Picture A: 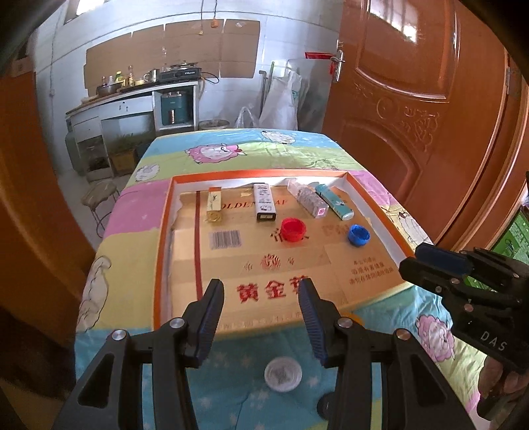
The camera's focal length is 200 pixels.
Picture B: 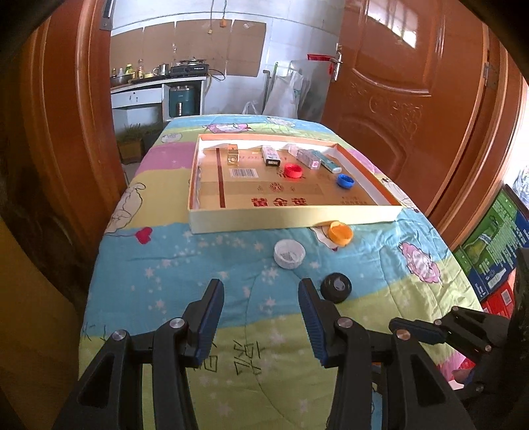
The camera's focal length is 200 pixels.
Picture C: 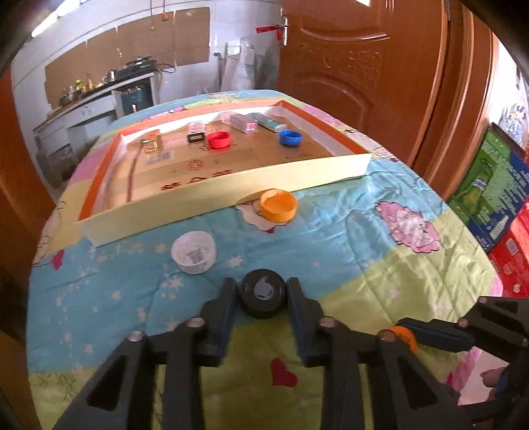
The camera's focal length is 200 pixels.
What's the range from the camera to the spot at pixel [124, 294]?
It's 4.5 inches away.

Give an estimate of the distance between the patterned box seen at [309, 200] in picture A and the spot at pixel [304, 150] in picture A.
It's about 9.8 inches.

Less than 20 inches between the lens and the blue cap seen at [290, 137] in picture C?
Yes.

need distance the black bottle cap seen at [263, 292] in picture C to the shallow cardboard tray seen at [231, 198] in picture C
It comes to 3.4 inches.

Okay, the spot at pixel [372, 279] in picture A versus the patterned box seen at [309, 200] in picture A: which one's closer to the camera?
It's the spot at pixel [372, 279] in picture A.

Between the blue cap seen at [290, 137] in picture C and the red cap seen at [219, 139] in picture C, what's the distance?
roughly 3.6 inches

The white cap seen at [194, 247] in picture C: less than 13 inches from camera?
Yes.

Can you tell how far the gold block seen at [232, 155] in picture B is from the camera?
The depth is 12.2 inches.

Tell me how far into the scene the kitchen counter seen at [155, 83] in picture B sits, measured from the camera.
Roughly 42.6 inches from the viewpoint.

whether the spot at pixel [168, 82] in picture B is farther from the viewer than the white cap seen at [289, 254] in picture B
Yes.

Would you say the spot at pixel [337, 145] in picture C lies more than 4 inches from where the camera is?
Yes.

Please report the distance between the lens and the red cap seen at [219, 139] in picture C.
Its depth is about 9.5 inches.

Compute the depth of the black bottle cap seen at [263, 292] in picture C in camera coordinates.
Depth: 4.5 inches.

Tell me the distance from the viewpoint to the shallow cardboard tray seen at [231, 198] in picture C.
About 6.6 inches from the camera.

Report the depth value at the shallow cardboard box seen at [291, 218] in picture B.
Roughly 8.9 inches from the viewpoint.

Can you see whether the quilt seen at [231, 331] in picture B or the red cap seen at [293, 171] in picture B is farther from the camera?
The more distant is the red cap.

